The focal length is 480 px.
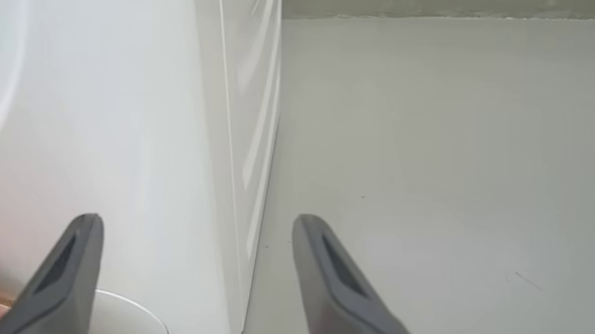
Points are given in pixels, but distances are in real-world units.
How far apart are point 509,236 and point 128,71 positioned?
0.54m

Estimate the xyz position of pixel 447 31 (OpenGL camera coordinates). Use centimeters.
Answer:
(28.3, 26.3, -104.3)

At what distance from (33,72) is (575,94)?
2.836ft

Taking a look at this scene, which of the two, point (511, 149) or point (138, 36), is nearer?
point (138, 36)

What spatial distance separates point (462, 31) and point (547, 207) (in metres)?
0.48

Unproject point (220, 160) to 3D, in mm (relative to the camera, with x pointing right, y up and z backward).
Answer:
(-47, 4, -292)

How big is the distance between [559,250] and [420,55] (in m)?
0.47

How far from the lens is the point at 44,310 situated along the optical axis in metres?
0.07

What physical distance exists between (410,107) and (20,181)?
2.189ft

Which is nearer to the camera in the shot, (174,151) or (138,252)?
(174,151)

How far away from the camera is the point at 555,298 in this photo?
1.897 ft

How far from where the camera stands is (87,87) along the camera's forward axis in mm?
241

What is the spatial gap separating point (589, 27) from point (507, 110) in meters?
0.35

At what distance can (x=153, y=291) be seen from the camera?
365 millimetres

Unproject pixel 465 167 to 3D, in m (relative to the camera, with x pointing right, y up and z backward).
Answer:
(0.225, -0.002, -0.737)

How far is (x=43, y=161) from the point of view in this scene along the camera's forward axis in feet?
0.91

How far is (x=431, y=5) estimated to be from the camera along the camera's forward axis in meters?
1.07

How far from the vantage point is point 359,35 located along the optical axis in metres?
1.04

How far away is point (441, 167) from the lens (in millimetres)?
735

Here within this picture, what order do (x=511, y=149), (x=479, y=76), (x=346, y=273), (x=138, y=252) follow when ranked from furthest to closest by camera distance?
(x=479, y=76) > (x=511, y=149) > (x=138, y=252) > (x=346, y=273)

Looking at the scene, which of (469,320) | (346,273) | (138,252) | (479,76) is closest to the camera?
(346,273)

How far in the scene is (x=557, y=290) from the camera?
586 mm
